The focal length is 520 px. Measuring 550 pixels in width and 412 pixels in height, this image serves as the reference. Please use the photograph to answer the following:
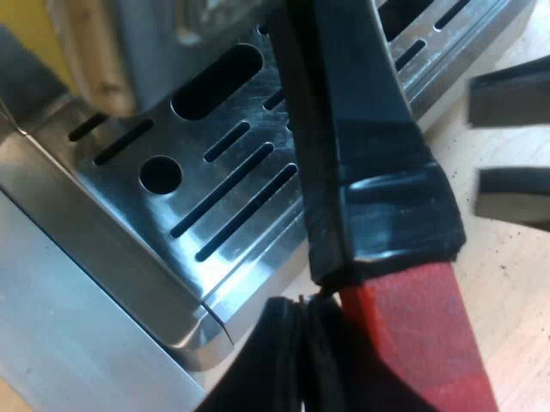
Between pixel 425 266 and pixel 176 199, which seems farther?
pixel 176 199

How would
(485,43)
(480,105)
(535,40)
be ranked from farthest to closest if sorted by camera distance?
(535,40) > (485,43) > (480,105)

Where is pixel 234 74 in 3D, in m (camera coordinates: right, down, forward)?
(-0.024, -0.073, 0.263)

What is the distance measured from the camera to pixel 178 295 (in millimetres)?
221

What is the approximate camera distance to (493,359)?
299mm

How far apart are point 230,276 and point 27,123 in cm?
11.5

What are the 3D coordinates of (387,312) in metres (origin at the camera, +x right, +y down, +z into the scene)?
(0.018, 0.016, 0.090)

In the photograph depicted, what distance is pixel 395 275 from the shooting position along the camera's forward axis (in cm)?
9.1

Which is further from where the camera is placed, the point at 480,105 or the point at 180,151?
the point at 180,151

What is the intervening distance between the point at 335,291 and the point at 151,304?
139 mm

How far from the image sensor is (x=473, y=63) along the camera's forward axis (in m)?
0.304

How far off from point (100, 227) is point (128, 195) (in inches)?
0.71

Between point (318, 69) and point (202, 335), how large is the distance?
14.8cm

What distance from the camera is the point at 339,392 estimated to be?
0.077 metres

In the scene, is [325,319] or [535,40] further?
[535,40]

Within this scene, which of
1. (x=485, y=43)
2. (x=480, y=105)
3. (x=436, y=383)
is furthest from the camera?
(x=485, y=43)

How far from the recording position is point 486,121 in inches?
7.32

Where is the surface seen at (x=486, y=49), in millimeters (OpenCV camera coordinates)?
(119, -99, 306)

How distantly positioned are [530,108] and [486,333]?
0.168 metres

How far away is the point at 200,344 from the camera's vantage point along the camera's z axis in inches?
8.62

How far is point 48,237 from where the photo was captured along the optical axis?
0.228 m

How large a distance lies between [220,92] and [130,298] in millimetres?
109

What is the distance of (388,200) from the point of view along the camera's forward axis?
0.095 m
